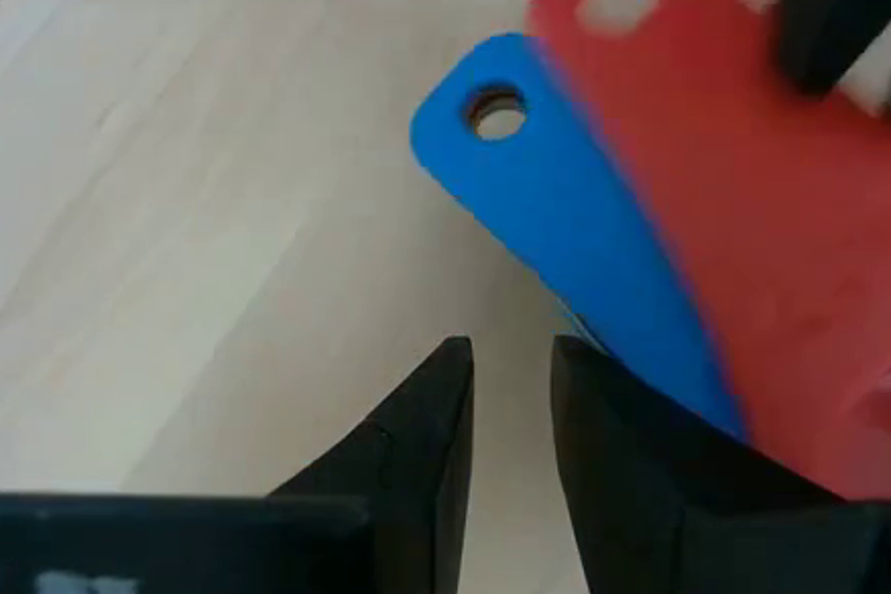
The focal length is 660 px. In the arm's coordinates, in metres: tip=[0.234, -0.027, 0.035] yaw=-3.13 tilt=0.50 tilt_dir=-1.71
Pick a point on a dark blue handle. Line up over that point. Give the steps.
Dark blue handle: pixel (533, 180)
Where the gripper would land: (475, 357)
Error right in the image: about 0.003 m
Error up in the image: about 0.029 m
Image right, in the arm's axes = (cos(yaw), sin(yaw)) = (cos(-3.13), sin(-3.13)) = (-1.000, -0.012)
Image up, in the arm's axes = (-sin(yaw), cos(yaw)) = (0.012, -1.000)
Move = error right * image right + error up * image up = 0.003 * (-1.000, -0.012) + 0.029 * (0.012, -1.000) = (-0.003, -0.029) m
Target = tip + move = (0.234, -0.027) + (-0.003, -0.029) = (0.231, -0.056) m
Distance to move = sqrt((-0.003)^2 + (-0.029)^2) = 0.029 m
Lined up before the move (within 0.02 m)? 0.029 >= 0.02, so no
